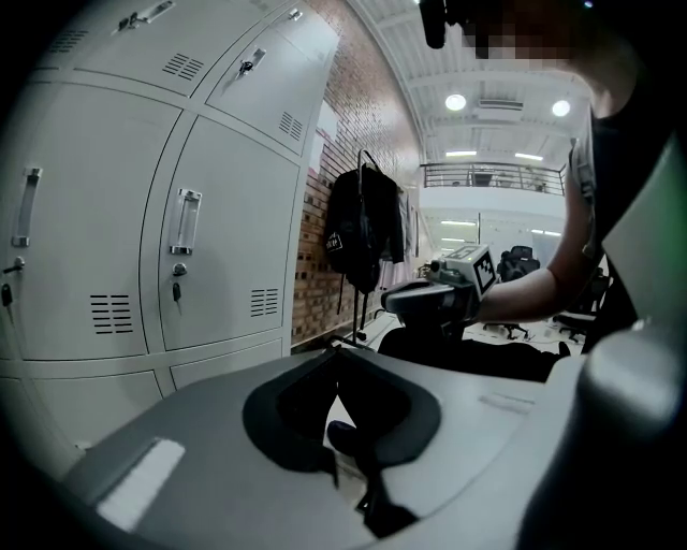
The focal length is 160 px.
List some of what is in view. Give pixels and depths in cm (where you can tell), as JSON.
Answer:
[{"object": "locker doors", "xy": [204, 246], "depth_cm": 22.8}, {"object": "black backpack", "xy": [361, 226]}]

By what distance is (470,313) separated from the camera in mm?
207

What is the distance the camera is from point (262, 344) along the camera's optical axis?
0.341 metres

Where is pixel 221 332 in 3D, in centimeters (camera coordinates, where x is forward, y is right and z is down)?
(26.1, -23.8, 11.5)

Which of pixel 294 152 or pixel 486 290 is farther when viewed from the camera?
pixel 294 152

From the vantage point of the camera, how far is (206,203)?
0.720ft

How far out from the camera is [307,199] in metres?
1.014

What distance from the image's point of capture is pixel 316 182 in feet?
3.423

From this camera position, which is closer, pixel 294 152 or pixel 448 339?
pixel 448 339

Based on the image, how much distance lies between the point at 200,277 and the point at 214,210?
4.80 inches

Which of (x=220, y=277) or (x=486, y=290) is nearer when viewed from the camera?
(x=486, y=290)

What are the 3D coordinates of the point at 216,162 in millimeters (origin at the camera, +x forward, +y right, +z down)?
(216, -234, -203)

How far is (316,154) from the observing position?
0.995 meters

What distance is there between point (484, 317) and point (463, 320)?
0.209 feet

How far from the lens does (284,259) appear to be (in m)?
0.380

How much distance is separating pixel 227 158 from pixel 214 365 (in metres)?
0.403

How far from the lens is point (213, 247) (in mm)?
241

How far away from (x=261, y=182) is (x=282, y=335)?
1.220 feet
